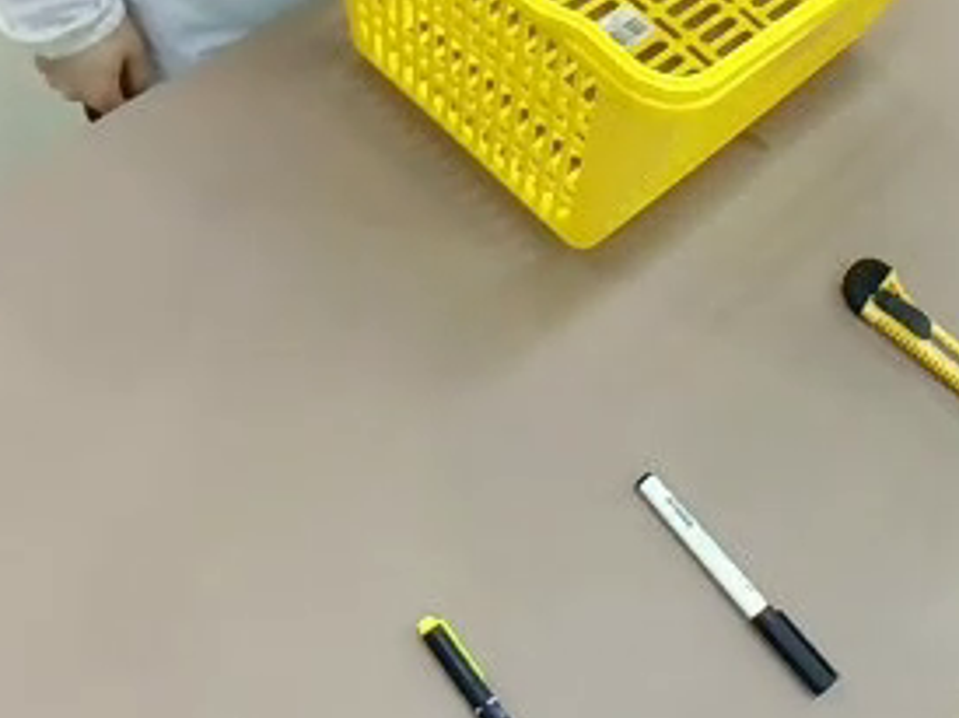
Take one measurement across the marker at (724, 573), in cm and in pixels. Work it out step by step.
Physical size ≈ 13.5 cm
Endpoints: (642, 482), (828, 687)
Size in the image = sqrt((828 - 642)^2 + (687 - 482)^2) = 277 px
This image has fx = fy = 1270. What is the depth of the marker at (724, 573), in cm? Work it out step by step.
Depth = focal length * physical size / size in the image = 1270 * 13.5 / 277 = 61.9 cm
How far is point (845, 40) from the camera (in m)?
0.715
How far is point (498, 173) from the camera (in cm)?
65.5
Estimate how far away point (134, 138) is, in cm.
66.0
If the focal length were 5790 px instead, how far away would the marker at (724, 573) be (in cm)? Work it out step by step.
Depth = focal length * physical size / size in the image = 5790 * 13.5 / 277 = 282.2 cm
